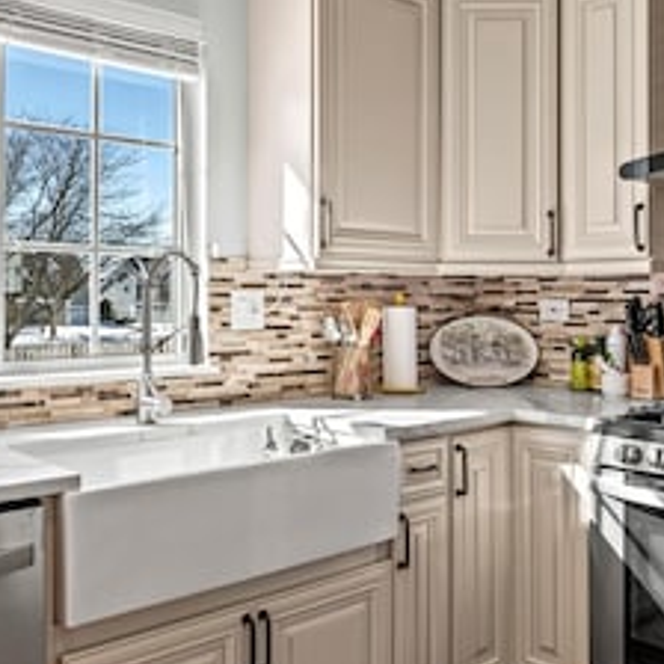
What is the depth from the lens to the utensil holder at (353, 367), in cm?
300.2
